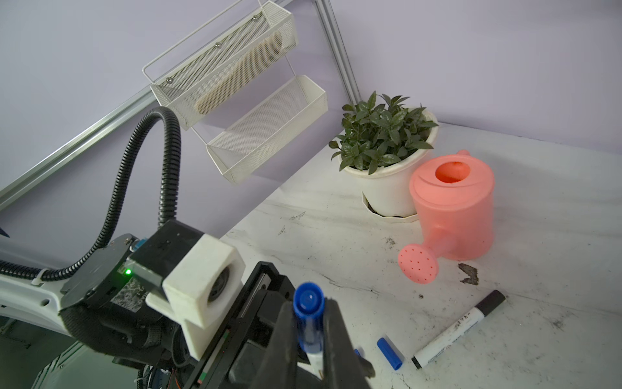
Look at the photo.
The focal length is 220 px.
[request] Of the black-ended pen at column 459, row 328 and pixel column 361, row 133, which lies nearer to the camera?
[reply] The black-ended pen at column 459, row 328
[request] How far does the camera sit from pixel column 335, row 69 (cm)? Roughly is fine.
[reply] 72cm
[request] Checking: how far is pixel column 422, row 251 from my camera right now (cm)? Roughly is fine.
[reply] 24cm
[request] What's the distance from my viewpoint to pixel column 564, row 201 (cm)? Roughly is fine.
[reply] 31cm
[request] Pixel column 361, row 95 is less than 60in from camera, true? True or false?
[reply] True
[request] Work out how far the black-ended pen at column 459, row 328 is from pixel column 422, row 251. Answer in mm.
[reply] 121mm
